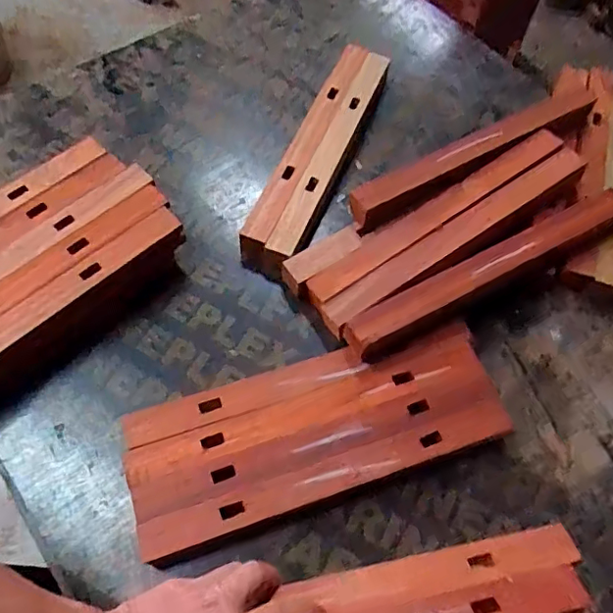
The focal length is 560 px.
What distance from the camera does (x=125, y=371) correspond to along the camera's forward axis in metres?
0.529

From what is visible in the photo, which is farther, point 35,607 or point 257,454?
point 257,454

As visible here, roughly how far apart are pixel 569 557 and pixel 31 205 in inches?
22.18

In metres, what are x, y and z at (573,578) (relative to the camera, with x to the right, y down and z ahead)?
(0.194, 0.198, 0.406)

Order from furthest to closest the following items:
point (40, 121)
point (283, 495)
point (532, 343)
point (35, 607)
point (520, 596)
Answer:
point (40, 121) > point (532, 343) > point (283, 495) > point (520, 596) > point (35, 607)

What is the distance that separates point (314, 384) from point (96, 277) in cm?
22.2

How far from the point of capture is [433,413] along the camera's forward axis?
49.5cm

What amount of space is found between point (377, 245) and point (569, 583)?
0.334 metres

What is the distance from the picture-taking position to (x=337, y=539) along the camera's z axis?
0.468 m

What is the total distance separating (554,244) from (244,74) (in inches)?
18.02

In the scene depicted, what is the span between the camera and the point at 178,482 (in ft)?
1.495

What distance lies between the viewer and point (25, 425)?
19.67 inches

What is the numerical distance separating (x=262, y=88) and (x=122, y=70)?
18.2 cm

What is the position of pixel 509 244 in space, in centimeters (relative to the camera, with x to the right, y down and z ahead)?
(20.2, -6.1, 55.6)

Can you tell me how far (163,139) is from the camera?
0.686m

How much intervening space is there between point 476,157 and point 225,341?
340 millimetres

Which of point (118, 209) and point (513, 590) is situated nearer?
point (513, 590)

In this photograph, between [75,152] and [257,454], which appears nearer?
[257,454]

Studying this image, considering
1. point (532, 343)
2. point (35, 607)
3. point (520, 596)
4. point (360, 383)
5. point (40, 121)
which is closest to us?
point (35, 607)

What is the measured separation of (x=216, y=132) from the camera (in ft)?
2.307

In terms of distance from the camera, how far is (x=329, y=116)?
2.194 ft

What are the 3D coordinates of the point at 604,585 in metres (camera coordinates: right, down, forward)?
(0.250, 0.234, 0.468)

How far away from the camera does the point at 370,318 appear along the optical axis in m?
0.511
